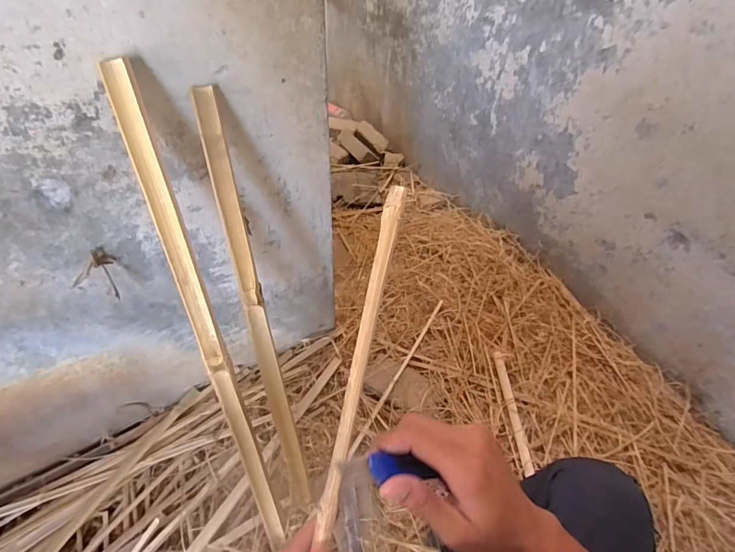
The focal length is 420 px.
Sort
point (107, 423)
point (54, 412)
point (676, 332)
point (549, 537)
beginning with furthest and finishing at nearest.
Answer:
point (676, 332)
point (107, 423)
point (54, 412)
point (549, 537)

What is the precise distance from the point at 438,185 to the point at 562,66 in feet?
2.126

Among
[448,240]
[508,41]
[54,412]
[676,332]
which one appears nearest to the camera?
[54,412]

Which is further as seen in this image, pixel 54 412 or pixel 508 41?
pixel 508 41

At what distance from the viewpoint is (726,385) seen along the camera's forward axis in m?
0.981

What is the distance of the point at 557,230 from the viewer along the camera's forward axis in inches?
48.92

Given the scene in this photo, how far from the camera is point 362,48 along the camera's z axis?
172.9 cm

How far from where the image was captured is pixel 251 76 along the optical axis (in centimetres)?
61.0

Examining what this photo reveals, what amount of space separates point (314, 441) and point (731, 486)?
936 mm

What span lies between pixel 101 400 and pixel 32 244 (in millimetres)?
423

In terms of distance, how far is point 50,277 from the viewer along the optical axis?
0.636 meters

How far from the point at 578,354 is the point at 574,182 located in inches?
18.10

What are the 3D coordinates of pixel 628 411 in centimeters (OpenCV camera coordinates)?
(63.7, 33.2, 103.2)

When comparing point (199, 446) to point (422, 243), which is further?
point (422, 243)

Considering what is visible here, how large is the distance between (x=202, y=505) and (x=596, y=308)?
1.149 meters

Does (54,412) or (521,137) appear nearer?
(54,412)

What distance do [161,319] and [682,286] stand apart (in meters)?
1.170

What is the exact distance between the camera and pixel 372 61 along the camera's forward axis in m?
1.711

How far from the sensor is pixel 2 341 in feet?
2.161

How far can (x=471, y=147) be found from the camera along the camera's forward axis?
141.3 centimetres

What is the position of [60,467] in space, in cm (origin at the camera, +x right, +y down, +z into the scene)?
(-67.5, 42.1, 88.5)

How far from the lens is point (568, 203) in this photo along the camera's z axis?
1179mm

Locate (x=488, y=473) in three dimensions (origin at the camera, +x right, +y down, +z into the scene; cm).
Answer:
(8.6, 14.1, 29.7)
